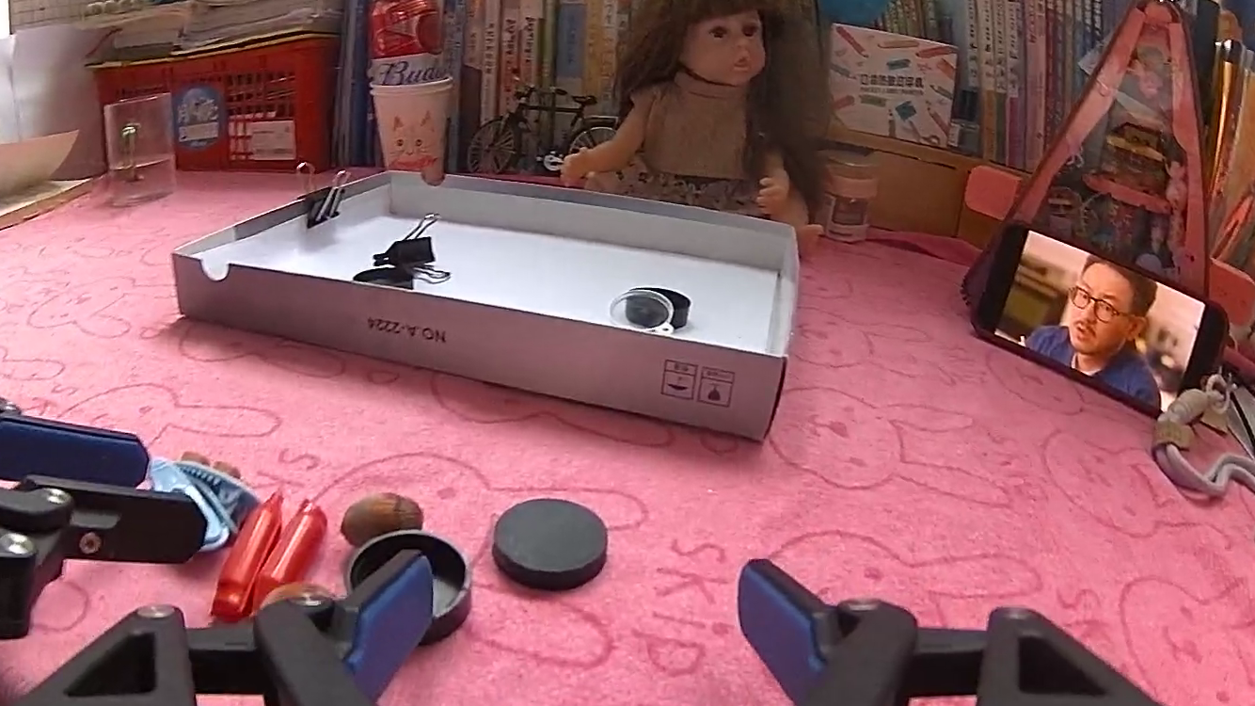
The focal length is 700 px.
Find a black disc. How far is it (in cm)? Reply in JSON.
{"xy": [549, 544], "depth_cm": 20.0}
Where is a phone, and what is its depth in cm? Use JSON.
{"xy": [1104, 323], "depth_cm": 34.4}
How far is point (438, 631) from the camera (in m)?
0.171
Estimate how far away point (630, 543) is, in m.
0.214
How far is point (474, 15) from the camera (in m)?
0.635
